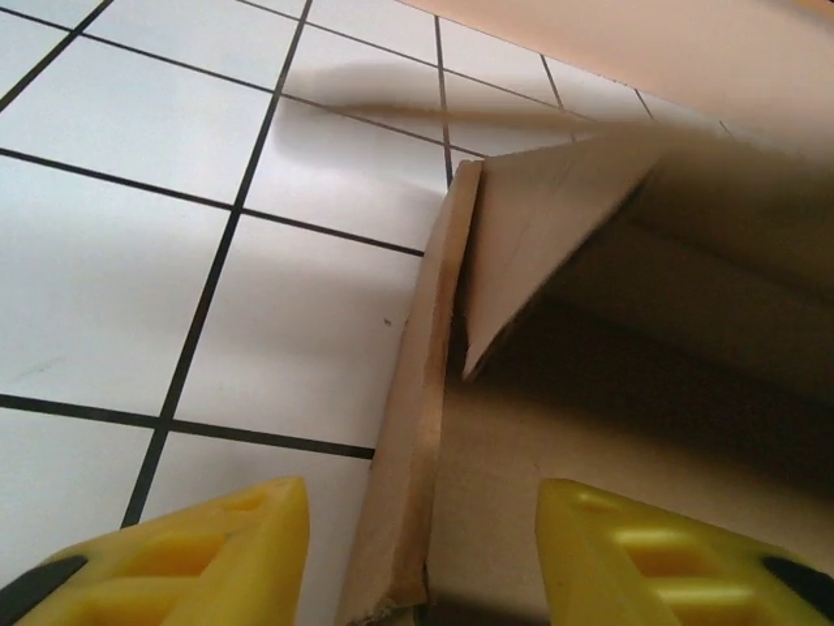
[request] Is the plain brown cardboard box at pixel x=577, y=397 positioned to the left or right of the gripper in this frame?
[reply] right
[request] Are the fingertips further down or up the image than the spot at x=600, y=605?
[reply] Up
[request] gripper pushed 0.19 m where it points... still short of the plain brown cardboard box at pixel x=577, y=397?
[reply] No
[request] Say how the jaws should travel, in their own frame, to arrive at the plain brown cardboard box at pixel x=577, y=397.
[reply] Right 0.063 m, down 0.047 m, forward 0.100 m
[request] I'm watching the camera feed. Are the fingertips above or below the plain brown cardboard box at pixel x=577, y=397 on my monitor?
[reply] Below
